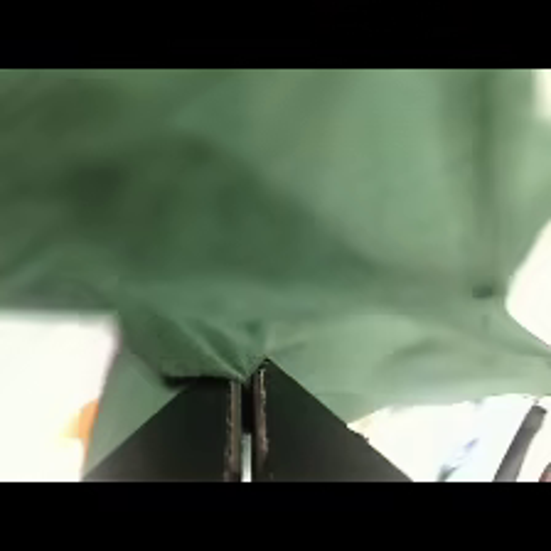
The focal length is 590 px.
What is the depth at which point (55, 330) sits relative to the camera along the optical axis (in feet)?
0.733

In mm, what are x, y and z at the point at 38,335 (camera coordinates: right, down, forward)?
(-81, 19, 219)

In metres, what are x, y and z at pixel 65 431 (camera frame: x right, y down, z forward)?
(-0.080, 0.061, 0.245)

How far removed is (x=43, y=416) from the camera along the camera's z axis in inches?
9.24

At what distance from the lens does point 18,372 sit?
21.9 cm

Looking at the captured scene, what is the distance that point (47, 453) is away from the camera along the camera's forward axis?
9.56 inches

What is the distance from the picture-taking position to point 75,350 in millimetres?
234

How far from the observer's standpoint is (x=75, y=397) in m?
0.243

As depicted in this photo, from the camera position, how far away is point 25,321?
213 millimetres

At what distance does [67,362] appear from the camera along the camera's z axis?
0.768 ft

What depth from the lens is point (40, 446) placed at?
239mm

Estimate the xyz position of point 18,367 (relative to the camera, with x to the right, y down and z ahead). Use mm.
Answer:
(-88, 31, 218)
